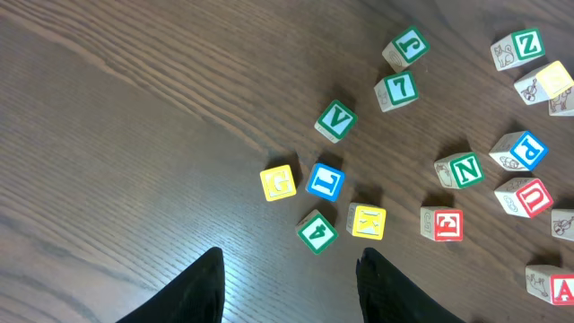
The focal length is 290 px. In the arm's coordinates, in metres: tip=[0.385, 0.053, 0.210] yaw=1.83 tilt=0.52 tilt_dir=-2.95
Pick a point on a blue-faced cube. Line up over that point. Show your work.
Blue-faced cube: at (326, 180)
Where the gripper would land: (279, 206)
Offset right in the image ≈ 0.044 m
Offset up in the image ≈ 0.029 m
Image right, in the arm's axes = (cos(yaw), sin(yaw)) = (cos(1.83), sin(1.83)) = (-0.256, 0.967)
Image up, in the arm's axes = (-sin(yaw), cos(yaw)) = (-0.967, -0.256)
Move = offset right × image right + offset up × image up = 0.044 × (-0.256, 0.967) + 0.029 × (-0.967, -0.256) = (-0.039, 0.035) m
Goal = tip + move = (0.385, 0.053) + (-0.039, 0.035) = (0.346, 0.088) m
Length of the move = √((-0.039)² + 0.035²) = 0.052 m
Lined up to begin with (within 0.02 m)? 0.052 ≥ 0.02, so no
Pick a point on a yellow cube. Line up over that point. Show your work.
Yellow cube: at (278, 182)
Where the gripper would land: (279, 206)
Offset right in the image ≈ -0.003 m
Offset up in the image ≈ 0.026 m
Image right, in the arm's axes = (cos(yaw), sin(yaw)) = (cos(1.83), sin(1.83)) = (-0.256, 0.967)
Image up, in the arm's axes = (-sin(yaw), cos(yaw)) = (-0.967, -0.256)
Move = offset right × image right + offset up × image up = -0.003 × (-0.256, 0.967) + 0.026 × (-0.967, -0.256) = (-0.024, -0.010) m
Goal = tip + move = (0.385, 0.053) + (-0.024, -0.010) = (0.361, 0.043) m
Length of the move = √((-0.024)² + (-0.010)²) = 0.026 m
Lined up to begin with (within 0.02 m)? 0.026 ≥ 0.02, so no
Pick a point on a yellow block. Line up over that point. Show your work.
Yellow block: at (554, 79)
Where the gripper would land: (279, 206)
Offset right in the image ≈ 0.276 m
Offset up in the image ≈ 0.134 m
Image right, in the arm's axes = (cos(yaw), sin(yaw)) = (cos(1.83), sin(1.83)) = (-0.256, 0.967)
Image up, in the arm's axes = (-sin(yaw), cos(yaw)) = (-0.967, -0.256)
Move = offset right × image right + offset up × image up = 0.276 × (-0.256, 0.967) + 0.134 × (-0.967, -0.256) = (-0.200, 0.233) m
Goal = tip + move = (0.385, 0.053) + (-0.200, 0.233) = (0.185, 0.286) m
Length of the move = √((-0.200)² + 0.233²) = 0.307 m
Lined up to begin with (within 0.02 m)? 0.307 ≥ 0.02, so no
